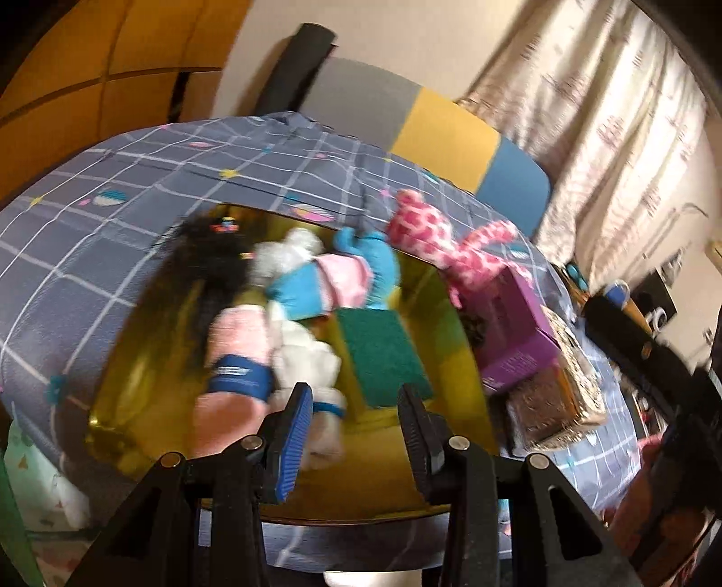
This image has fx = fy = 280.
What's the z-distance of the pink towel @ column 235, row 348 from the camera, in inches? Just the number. 6.7
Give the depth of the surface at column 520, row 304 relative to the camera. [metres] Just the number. 0.230
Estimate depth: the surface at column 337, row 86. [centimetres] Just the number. 76.3
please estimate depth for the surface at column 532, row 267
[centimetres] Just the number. 71.3
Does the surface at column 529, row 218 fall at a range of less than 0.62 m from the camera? no
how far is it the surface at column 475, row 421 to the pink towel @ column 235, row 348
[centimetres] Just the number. 20.1
